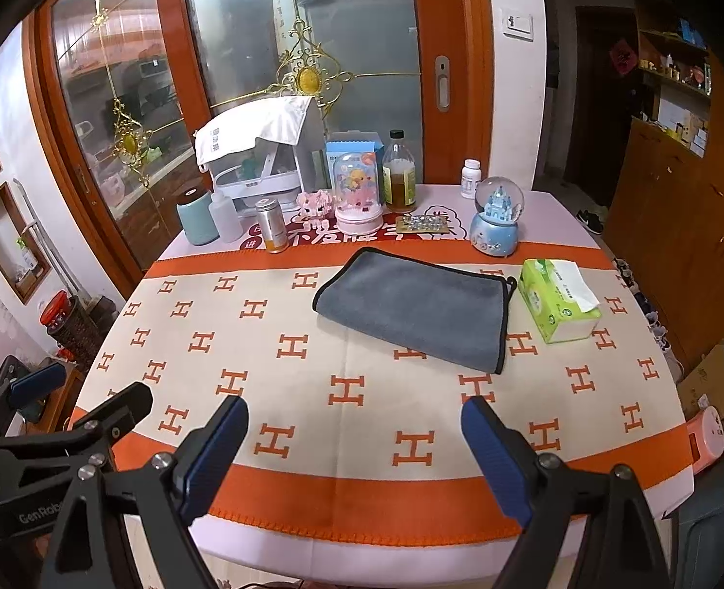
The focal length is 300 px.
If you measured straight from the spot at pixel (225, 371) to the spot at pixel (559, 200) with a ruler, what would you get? 118.6 inches
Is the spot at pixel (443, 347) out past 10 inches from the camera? yes
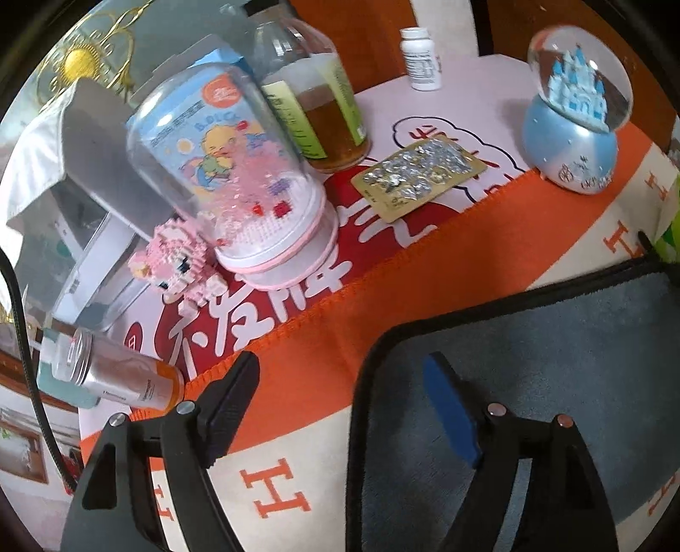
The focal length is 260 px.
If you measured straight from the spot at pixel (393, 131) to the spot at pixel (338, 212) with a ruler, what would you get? 5.3 inches
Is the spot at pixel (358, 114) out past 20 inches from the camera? no
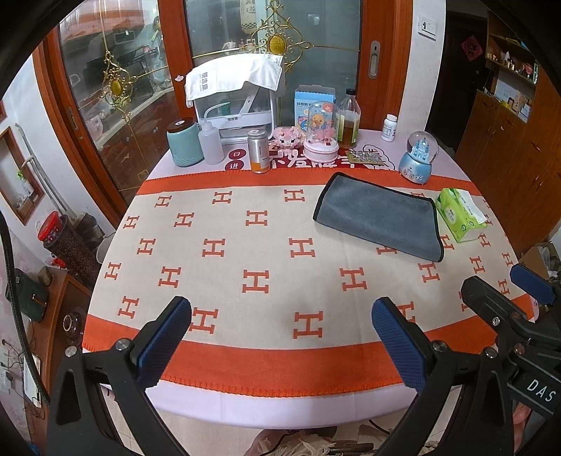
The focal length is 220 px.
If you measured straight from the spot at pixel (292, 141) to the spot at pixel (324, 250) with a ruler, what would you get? 14.0 inches
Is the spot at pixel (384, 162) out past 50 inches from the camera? no
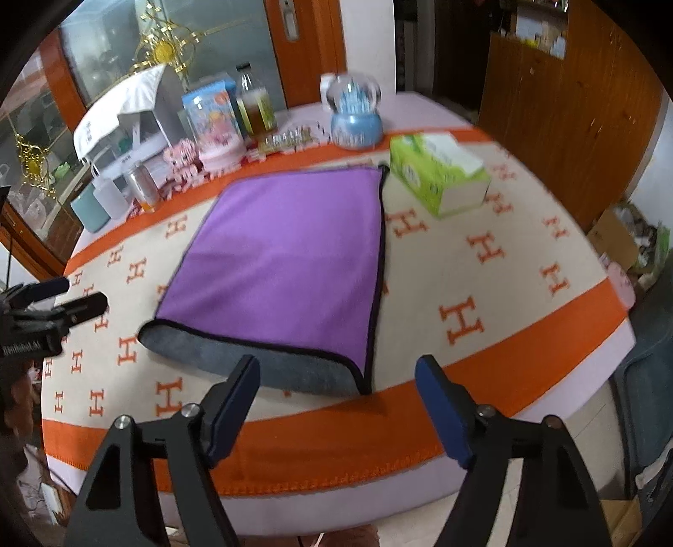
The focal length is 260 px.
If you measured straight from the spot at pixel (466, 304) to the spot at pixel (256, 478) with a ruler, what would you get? 11.4 inches
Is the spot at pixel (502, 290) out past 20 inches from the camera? no
